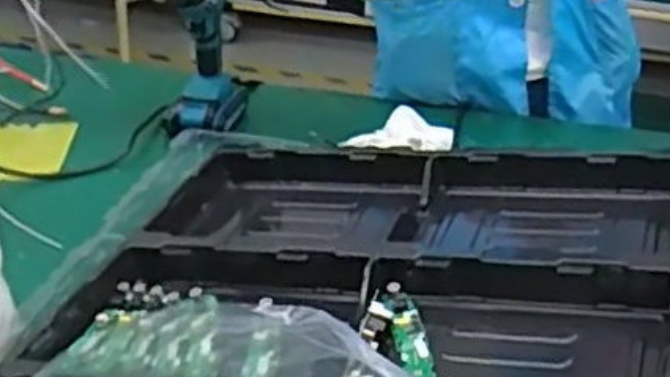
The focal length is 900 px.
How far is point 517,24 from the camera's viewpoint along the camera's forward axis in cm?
110.5

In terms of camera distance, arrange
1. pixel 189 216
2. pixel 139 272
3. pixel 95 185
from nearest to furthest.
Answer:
pixel 139 272 < pixel 189 216 < pixel 95 185

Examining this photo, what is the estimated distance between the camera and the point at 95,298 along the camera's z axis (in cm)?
75.4

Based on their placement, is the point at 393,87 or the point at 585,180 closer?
the point at 585,180

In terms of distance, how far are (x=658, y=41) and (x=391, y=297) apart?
2.150m

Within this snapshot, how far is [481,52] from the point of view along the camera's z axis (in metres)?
1.121

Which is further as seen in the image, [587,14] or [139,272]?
[587,14]

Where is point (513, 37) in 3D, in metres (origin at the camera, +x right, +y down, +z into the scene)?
(0.223, -0.190, 1.110)

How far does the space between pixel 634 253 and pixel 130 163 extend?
0.588 meters

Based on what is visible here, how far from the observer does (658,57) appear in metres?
2.587

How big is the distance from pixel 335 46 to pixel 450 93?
5.984ft

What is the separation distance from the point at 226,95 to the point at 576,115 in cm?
45.1

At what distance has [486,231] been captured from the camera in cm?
76.9

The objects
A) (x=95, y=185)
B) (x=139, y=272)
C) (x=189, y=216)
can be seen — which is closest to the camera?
(x=139, y=272)

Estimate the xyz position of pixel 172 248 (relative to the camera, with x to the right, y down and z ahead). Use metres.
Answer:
(-0.136, 0.050, 0.789)

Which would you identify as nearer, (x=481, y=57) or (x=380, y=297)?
(x=380, y=297)

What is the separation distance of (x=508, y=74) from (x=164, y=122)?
1.394ft

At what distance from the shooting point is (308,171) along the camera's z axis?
888 millimetres

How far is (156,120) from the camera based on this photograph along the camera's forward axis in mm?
1100

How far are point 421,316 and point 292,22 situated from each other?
2.369m

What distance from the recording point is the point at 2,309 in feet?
2.401

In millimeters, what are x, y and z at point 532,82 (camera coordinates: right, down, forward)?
(255, -137, 1147)

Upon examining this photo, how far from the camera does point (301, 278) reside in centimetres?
72.5
